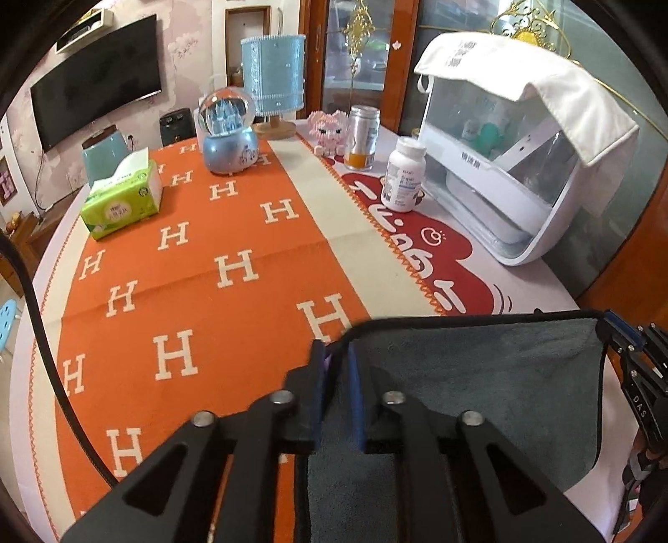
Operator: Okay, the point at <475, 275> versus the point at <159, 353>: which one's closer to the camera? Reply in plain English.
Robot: Between the point at <159, 353> and the point at <475, 275>, the nearer to the camera turns out to be the point at <159, 353>.
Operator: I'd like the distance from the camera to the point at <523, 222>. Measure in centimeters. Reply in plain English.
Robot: Looking through the camera, the point at <523, 222> is about 23.7 cm away.
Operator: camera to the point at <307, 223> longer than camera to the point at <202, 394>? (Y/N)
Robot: Y
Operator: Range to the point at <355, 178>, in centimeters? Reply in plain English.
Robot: From where the picture was taken, the point at <355, 178> is about 40.3 cm away.
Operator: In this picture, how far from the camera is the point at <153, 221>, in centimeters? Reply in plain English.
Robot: The camera is separated from the point at <153, 221> by 30.9 cm.
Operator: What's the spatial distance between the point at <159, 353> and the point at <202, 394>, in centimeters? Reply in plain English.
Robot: The 3D distance between the point at <159, 353> and the point at <202, 394> comes to 6.3 cm.
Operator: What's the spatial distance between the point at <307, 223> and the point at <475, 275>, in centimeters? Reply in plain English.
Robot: The distance separating the point at <307, 223> and the point at <475, 275> is roughly 22.1 cm.
